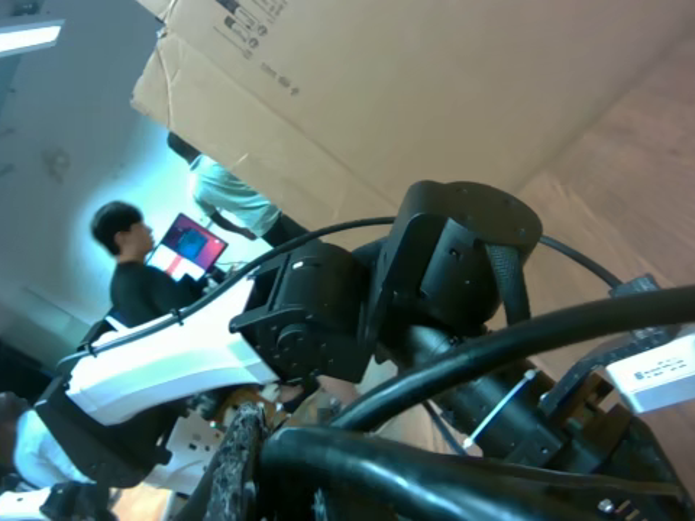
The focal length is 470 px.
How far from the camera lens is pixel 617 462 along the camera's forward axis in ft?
0.787

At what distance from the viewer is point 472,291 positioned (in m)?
0.251

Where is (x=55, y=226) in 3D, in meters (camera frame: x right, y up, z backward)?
(-2.596, 0.303, -3.929)

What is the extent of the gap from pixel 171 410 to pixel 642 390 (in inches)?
14.38

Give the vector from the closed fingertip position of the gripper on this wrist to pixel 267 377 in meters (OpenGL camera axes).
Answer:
(-0.043, -0.041, -0.206)

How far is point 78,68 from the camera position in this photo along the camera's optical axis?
3404mm

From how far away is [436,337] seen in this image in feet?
0.902

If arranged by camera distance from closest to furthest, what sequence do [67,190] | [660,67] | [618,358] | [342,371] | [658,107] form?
[618,358]
[342,371]
[658,107]
[660,67]
[67,190]

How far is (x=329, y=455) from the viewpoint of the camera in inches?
2.80

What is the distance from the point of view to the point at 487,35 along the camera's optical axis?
31.39 inches

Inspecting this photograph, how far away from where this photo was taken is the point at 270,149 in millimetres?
891

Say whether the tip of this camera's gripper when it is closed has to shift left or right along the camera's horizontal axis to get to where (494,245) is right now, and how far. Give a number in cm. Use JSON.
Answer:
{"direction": "right", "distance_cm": 8.0}

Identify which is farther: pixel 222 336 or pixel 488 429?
pixel 222 336

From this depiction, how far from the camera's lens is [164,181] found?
3.808 m

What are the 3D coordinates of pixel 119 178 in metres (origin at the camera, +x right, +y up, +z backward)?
(-1.923, 0.690, -3.780)

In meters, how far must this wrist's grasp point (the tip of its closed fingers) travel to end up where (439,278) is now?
0.170

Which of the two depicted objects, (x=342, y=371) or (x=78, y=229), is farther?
(x=78, y=229)

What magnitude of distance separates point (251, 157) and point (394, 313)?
0.696m

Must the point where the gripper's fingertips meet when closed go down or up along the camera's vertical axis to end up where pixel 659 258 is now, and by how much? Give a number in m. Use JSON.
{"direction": "up", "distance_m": 0.037}

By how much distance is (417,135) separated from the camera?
87.9 centimetres

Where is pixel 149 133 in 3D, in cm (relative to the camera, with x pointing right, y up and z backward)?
(-159.6, 102.4, -364.1)

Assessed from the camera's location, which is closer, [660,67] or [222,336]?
[222,336]

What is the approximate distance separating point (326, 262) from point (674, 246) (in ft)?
1.543

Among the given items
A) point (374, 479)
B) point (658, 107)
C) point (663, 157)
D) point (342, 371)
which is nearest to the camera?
point (374, 479)

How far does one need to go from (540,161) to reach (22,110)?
407.8 centimetres

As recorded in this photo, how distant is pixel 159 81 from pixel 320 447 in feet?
2.959

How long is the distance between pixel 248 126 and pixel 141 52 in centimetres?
315.7
